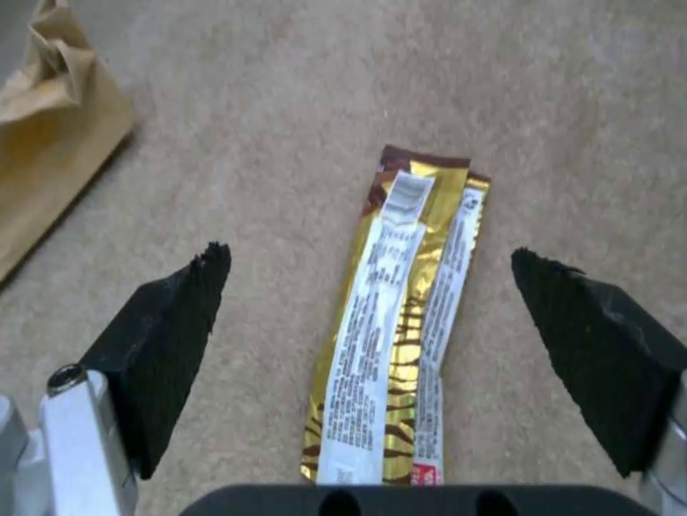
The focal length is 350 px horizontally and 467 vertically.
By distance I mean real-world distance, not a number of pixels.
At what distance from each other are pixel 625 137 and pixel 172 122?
0.356 metres

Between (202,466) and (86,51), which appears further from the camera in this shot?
(86,51)

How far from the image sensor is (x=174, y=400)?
8.2 centimetres

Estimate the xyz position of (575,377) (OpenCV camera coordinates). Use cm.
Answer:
(6.3, 2.4, 9.5)

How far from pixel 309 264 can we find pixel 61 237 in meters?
0.197

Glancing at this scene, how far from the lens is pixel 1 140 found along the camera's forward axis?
21.9 centimetres

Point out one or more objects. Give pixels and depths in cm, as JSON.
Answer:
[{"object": "snack wrapper", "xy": [401, 316], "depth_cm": 19.7}]

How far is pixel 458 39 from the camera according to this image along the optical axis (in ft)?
1.000

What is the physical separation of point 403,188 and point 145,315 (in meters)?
0.191

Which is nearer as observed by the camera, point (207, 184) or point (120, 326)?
point (120, 326)

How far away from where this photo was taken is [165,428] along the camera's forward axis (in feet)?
0.257

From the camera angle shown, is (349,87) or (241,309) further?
(349,87)

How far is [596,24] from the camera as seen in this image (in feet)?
0.972

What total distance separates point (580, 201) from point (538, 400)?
0.110m

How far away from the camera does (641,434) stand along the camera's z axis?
75 millimetres

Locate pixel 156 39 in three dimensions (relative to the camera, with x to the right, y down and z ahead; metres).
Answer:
(-0.189, -0.166, 0.349)

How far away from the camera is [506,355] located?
0.201 meters

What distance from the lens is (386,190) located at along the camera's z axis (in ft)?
0.801
